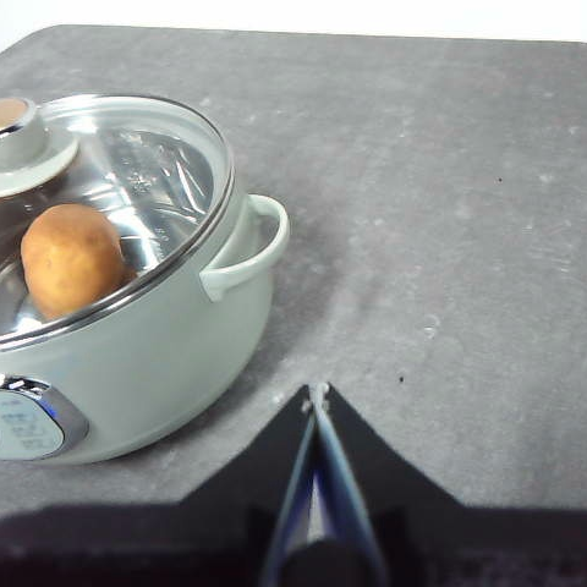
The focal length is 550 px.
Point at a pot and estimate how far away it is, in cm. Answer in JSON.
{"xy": [84, 385], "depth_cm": 29.0}
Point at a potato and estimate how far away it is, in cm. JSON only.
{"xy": [71, 253], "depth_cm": 35.0}
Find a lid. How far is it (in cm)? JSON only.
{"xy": [142, 159], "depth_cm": 41.8}
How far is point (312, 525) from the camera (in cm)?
32.0
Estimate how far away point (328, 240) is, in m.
0.487
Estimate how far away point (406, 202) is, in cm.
50.6
